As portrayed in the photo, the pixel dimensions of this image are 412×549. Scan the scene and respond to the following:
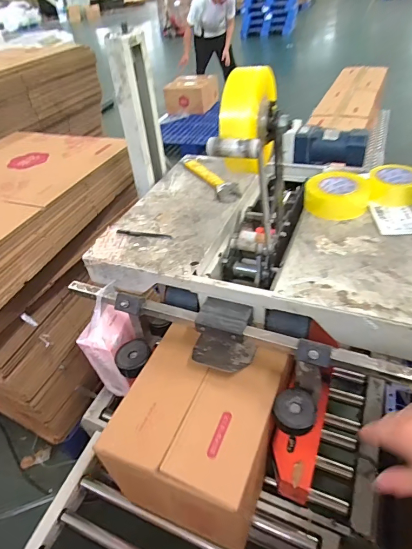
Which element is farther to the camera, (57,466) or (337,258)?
(57,466)

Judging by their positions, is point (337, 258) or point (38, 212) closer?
point (337, 258)

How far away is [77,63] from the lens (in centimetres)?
158.4

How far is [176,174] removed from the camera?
1055 mm

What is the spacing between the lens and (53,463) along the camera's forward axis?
1372mm

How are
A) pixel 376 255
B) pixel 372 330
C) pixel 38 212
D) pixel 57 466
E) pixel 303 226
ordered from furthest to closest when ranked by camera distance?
1. pixel 57 466
2. pixel 38 212
3. pixel 303 226
4. pixel 376 255
5. pixel 372 330

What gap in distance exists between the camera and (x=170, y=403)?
658mm

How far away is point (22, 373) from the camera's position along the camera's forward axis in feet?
3.356

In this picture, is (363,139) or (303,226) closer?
(303,226)

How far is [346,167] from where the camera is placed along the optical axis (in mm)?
985

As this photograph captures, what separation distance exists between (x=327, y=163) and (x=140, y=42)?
567 mm

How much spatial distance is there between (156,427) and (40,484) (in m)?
0.954

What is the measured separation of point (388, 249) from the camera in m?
0.709

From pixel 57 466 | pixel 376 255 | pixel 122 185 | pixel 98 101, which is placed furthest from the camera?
pixel 98 101

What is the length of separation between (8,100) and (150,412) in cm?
131.2

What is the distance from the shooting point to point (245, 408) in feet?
2.097

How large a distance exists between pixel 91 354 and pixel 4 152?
0.793m

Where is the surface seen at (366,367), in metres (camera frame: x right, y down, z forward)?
(0.256, 0.147, 0.588)

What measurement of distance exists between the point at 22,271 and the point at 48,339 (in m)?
0.322

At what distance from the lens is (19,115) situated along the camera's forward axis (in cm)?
143.1

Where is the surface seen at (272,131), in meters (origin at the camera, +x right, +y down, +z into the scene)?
(0.112, -0.240, 0.622)

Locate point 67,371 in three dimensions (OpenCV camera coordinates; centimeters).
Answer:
(-45.3, 31.7, 121.0)

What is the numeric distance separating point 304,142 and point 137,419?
31.75 inches
